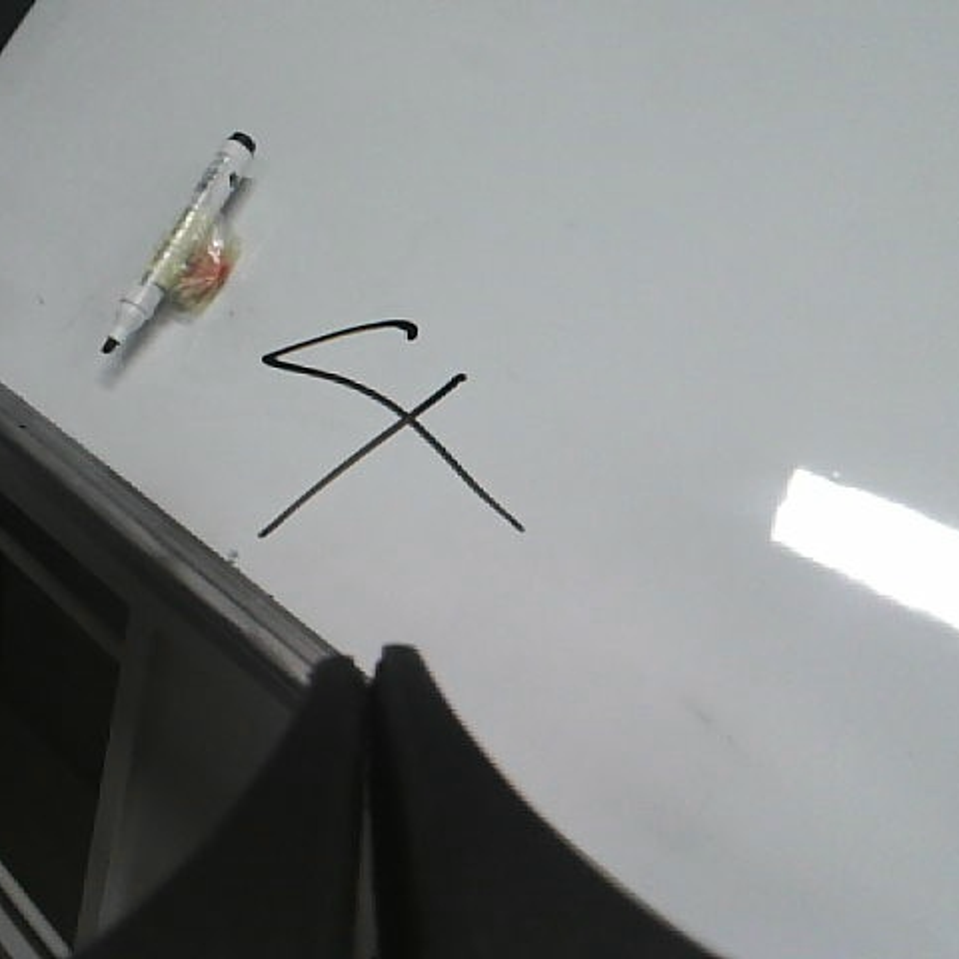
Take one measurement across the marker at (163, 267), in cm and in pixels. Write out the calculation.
Real span ≈ 12.7 cm
Opposite edges: (109, 352), (248, 137)
Apparent span = √((248 - 109)² + (352 - 137)²) = 256 px
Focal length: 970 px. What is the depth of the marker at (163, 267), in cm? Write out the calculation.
Distance = focal length · real span / apparent span = 970 · 12.7 / 256 = 48.1 cm
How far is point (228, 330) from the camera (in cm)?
45.4
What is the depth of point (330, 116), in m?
0.503
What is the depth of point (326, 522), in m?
0.389
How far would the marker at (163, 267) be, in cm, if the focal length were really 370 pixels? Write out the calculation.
Distance = focal length · real span / apparent span = 370 · 12.7 / 256 = 18.4 cm
